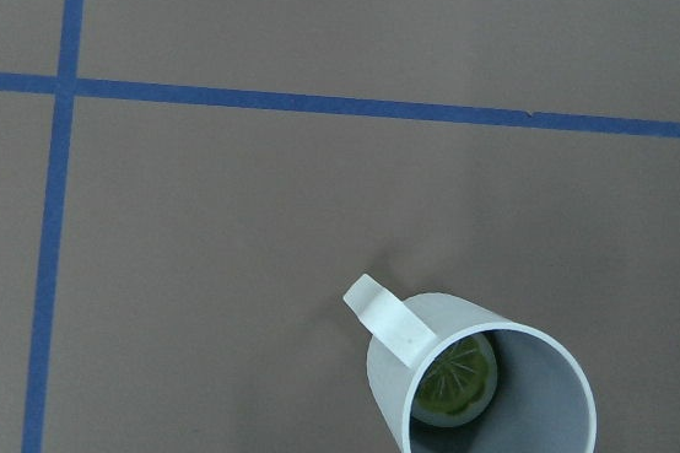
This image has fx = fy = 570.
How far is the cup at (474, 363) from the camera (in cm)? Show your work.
True size ≈ 10.6 cm
Edges: (367, 363), (577, 363)
Size in pixels = 577 - 367 = 210 px
Distance from the camera = focal length · true size / size in pixels = 570 · 10.6 / 210 = 28.8 cm
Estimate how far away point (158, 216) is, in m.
0.313
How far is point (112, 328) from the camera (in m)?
0.305
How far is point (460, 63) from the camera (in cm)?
34.1
